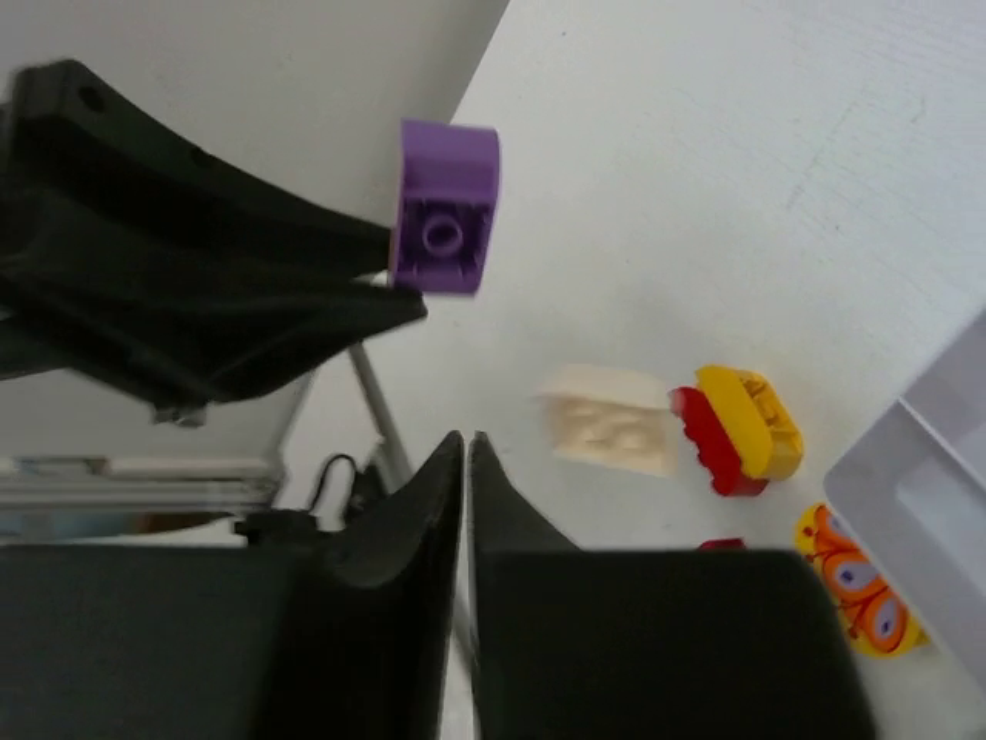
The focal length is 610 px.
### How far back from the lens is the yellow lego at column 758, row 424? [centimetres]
~28.7cm

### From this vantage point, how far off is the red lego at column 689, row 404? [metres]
~0.319m

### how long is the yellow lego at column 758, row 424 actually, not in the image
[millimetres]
~61mm

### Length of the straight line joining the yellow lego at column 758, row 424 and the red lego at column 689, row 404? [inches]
~1.6in

